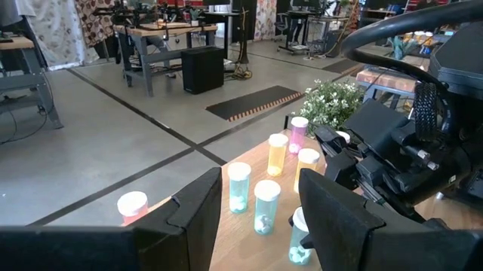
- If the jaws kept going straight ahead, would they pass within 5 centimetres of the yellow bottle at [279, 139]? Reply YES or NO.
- NO
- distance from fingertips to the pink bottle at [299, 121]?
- 30.8 centimetres
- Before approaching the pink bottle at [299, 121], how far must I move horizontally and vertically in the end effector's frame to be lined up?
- right: 8.1 centimetres and down: 5.7 centimetres
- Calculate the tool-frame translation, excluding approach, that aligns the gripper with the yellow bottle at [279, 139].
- right: 4.1 centimetres and down: 6.6 centimetres
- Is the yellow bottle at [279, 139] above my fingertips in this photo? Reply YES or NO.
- YES
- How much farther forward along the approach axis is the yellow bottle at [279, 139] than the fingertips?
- 22.9 centimetres
